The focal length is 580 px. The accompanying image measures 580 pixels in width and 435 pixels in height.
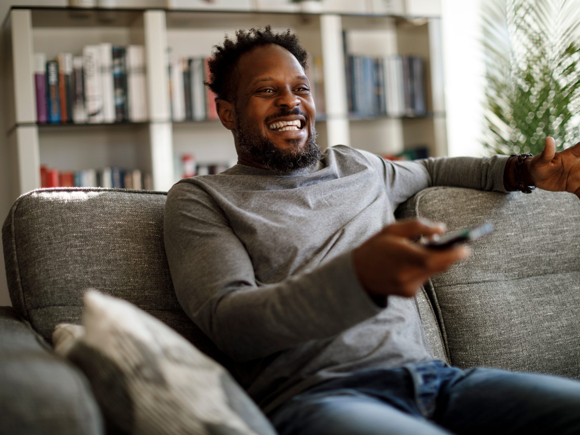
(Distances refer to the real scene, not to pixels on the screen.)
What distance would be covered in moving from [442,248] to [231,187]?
2.16ft

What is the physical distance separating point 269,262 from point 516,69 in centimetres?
209

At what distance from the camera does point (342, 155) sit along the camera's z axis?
150 cm

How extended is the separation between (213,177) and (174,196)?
12 centimetres

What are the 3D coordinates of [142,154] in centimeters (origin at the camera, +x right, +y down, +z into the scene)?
(-77, -33, 302)

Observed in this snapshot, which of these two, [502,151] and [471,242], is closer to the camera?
[471,242]

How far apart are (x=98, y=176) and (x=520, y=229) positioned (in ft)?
6.73

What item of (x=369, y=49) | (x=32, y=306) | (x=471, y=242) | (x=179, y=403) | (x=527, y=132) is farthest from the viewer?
(x=369, y=49)

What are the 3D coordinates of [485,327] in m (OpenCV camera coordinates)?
(0.47, 0.26, 1.38)

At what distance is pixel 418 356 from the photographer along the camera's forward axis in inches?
43.4

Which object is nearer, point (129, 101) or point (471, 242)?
point (471, 242)

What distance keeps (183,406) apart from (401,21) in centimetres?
305

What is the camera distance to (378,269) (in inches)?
31.4

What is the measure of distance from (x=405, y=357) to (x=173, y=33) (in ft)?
8.38

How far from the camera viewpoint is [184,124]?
10.2 ft

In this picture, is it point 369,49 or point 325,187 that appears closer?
point 325,187

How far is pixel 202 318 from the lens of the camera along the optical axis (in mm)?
1046

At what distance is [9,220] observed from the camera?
1293 mm

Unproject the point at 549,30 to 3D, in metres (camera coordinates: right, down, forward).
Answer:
(1.22, -0.88, 2.70)

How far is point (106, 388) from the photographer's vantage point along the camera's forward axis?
0.74 meters

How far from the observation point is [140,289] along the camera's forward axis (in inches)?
49.9

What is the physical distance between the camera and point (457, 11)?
3.51m

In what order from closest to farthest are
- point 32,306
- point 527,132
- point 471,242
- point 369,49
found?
point 32,306
point 471,242
point 527,132
point 369,49
